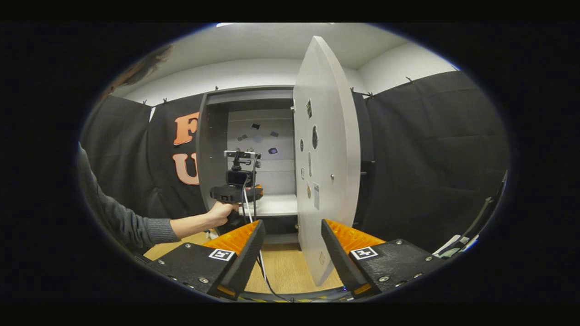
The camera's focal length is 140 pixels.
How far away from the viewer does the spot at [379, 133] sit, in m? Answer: about 0.952 m
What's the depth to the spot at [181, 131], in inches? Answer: about 28.5 in
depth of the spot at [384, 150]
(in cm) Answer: about 92.3 cm
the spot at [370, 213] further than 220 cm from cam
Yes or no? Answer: no
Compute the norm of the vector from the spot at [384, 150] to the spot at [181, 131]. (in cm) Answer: about 157.9 cm
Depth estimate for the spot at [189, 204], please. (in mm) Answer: about 841 mm
